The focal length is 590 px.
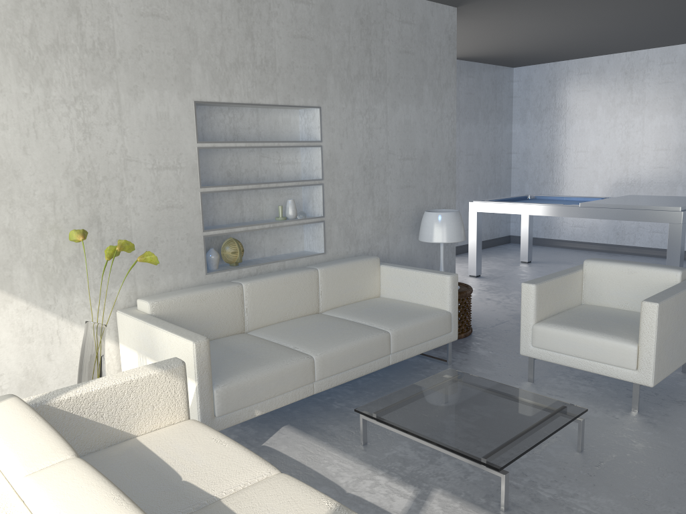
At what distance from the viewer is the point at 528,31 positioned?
5813 millimetres

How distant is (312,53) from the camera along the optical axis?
3832mm

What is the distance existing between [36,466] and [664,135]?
754 cm

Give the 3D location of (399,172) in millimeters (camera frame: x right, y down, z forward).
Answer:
(431, -645, 4524)

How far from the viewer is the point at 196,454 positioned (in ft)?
6.51

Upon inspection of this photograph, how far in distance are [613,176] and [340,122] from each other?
16.2ft

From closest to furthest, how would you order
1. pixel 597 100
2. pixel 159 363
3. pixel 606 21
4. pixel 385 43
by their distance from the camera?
1. pixel 159 363
2. pixel 385 43
3. pixel 606 21
4. pixel 597 100

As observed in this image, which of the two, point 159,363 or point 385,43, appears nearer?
point 159,363

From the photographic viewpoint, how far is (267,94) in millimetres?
3626

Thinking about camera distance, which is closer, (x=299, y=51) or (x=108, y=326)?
(x=108, y=326)

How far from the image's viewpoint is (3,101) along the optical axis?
2.66m

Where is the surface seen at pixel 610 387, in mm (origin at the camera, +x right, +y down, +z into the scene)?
(1533, 747, 3404)

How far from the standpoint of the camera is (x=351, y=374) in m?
3.19

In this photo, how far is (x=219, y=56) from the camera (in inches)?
133

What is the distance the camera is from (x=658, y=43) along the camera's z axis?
22.0ft

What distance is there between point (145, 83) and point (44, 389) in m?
1.63

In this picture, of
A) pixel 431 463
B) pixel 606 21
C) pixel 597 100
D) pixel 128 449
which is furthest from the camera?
pixel 597 100

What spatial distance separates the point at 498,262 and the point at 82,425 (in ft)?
19.6

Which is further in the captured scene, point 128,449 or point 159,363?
point 159,363

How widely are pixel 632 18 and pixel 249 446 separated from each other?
5016 millimetres

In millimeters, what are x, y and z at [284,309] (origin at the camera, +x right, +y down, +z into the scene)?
(-354, 317, 3584)

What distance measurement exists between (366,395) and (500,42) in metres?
4.59

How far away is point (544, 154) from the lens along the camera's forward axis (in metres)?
8.22
